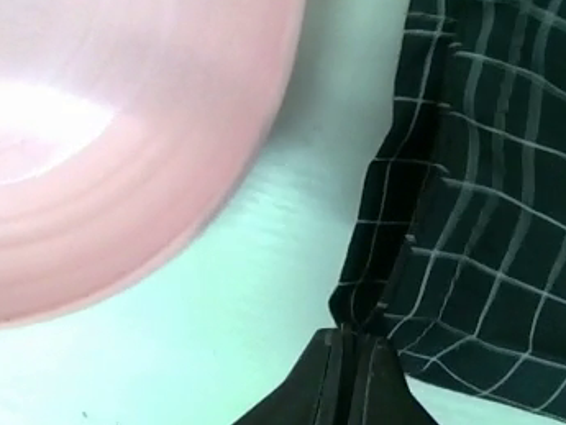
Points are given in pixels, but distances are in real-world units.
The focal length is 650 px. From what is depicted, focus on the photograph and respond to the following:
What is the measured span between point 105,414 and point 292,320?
0.076 meters

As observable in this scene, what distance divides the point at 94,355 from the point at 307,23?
4.90 inches

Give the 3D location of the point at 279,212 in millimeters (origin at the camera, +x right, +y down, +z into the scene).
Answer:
(-1, 0, 188)

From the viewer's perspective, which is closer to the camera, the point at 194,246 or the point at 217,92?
the point at 217,92

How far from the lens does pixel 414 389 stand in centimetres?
21.8

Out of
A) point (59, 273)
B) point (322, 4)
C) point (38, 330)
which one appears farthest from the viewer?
point (38, 330)

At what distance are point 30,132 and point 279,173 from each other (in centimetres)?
6.5

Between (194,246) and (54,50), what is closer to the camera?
(54,50)

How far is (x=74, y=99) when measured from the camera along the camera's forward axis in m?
0.175

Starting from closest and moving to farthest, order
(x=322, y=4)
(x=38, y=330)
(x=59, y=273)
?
(x=322, y=4), (x=59, y=273), (x=38, y=330)

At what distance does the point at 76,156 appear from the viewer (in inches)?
7.18

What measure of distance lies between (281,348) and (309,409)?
0.116m

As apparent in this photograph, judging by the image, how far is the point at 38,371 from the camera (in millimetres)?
218

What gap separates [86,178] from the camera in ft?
0.606

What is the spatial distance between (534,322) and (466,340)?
2.2 cm

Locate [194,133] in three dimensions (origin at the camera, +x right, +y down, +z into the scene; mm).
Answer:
(-22, -20, 173)

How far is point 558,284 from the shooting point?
0.189 metres

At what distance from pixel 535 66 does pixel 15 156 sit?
13.9 centimetres

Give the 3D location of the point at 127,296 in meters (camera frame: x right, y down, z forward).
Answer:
(-0.047, 0.026, 0.203)

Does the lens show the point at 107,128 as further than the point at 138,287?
No

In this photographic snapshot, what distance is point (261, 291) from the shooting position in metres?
0.201

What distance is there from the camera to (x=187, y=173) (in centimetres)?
17.0

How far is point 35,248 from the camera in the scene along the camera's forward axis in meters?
0.195
